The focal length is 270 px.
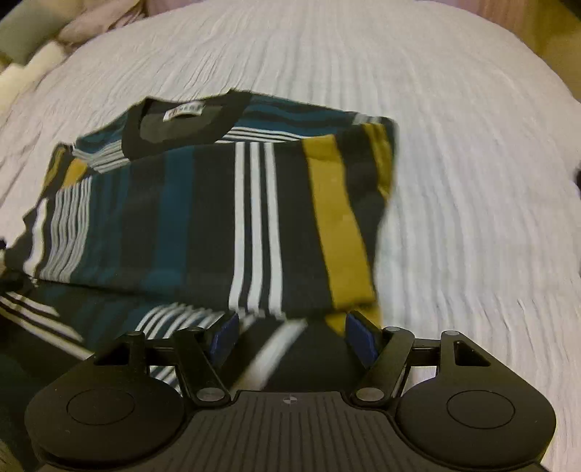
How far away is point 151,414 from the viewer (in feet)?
0.15

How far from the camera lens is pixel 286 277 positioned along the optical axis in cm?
16.7

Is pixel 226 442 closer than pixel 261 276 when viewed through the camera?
Yes

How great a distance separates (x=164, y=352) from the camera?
8.1 cm

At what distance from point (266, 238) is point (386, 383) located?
130mm

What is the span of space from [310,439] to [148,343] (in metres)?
0.07

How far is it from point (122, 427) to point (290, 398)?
0.129 feet

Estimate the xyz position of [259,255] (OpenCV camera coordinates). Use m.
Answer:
(-0.022, 0.001, 0.174)

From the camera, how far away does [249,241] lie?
177mm

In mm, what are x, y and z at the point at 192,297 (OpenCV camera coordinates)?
(-64, 27, 164)

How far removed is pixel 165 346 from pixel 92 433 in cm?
4.7

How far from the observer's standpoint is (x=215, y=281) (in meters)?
0.17

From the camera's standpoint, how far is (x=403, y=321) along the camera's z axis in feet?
0.51

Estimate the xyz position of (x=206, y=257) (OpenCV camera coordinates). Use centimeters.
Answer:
(-5.7, 0.2, 17.4)

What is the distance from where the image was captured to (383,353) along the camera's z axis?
0.257ft

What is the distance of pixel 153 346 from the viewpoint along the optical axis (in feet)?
0.27

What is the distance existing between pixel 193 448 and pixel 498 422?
6.5cm

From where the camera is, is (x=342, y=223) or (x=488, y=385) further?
(x=342, y=223)

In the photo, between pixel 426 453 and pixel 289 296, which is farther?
pixel 289 296

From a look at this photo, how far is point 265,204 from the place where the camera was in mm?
186

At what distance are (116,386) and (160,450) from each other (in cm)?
2.5
